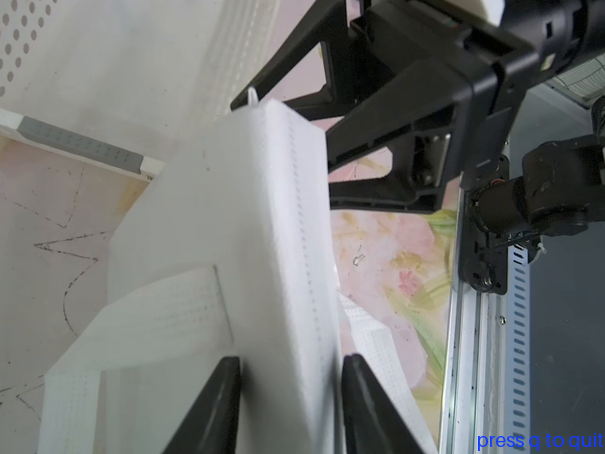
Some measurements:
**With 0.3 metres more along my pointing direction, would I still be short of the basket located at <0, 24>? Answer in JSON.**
{"result": false}

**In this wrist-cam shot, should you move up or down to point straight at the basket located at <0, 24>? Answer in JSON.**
{"result": "up"}

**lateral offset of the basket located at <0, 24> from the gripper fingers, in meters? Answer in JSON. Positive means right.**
{"right_m": -0.233}

